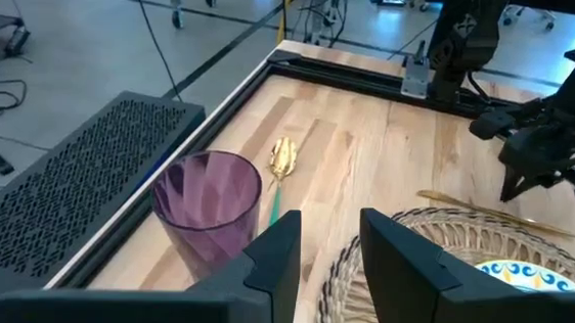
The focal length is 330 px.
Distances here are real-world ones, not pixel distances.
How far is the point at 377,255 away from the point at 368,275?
0.45 inches

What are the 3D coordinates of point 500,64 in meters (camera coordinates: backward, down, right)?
(-2.532, -0.762, 1.682)

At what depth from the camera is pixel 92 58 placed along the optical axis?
2.314 m

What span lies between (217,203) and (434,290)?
28.7cm

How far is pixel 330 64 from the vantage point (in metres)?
0.753

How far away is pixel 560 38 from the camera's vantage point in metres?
2.990

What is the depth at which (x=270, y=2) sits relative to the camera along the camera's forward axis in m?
3.298

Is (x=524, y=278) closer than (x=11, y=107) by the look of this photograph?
Yes

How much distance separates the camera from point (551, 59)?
264.6 cm

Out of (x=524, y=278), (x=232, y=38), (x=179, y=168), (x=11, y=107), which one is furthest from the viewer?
(x=232, y=38)

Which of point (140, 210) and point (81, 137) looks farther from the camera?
point (81, 137)

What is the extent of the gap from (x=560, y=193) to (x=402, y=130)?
10.54 inches

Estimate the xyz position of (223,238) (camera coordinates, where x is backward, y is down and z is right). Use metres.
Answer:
(-0.260, 0.061, -0.050)

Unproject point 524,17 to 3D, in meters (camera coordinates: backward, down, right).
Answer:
(-3.350, -1.502, 2.477)

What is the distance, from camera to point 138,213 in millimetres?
438

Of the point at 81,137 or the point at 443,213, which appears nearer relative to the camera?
the point at 443,213

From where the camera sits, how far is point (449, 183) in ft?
1.673

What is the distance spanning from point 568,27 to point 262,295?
444.0 centimetres

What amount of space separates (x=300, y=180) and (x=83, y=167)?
1.641ft

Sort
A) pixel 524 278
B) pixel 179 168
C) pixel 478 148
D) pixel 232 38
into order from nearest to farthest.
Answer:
pixel 179 168 < pixel 524 278 < pixel 478 148 < pixel 232 38

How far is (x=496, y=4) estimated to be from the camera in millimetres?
522

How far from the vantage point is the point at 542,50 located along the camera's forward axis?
2.761 meters

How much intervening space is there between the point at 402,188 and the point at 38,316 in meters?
0.508
